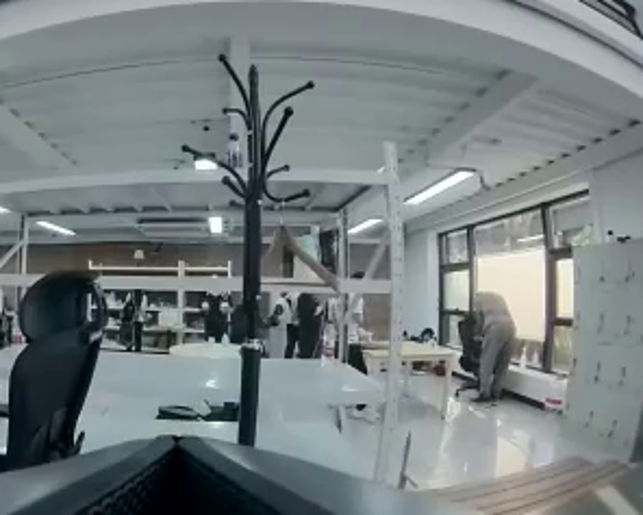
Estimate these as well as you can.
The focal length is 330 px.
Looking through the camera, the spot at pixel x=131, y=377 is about 1.1 m away.
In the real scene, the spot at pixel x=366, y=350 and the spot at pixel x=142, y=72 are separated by 3.5 m, point to point.
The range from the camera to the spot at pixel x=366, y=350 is 3.9 m.
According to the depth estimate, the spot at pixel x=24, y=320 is 0.5 m from the camera.
